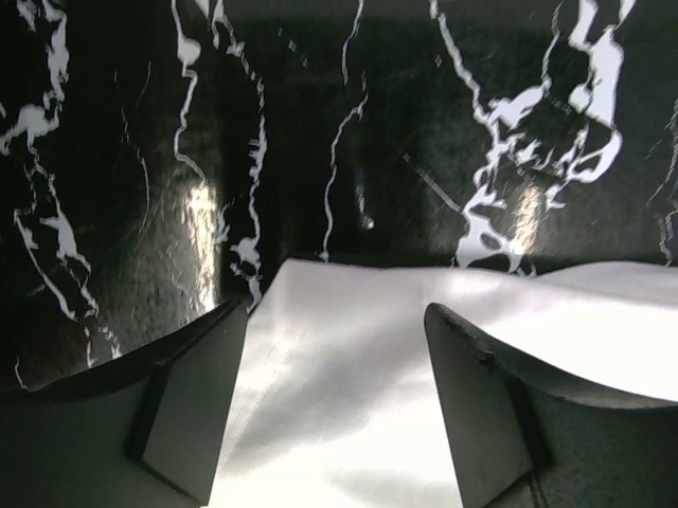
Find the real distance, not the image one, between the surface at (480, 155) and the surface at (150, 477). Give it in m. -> 0.137 metres
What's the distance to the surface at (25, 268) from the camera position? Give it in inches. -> 5.9 inches
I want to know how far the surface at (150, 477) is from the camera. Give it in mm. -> 76 millimetres
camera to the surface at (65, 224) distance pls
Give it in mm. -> 146 millimetres
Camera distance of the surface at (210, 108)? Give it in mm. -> 137 millimetres
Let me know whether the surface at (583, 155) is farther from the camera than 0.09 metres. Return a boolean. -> True
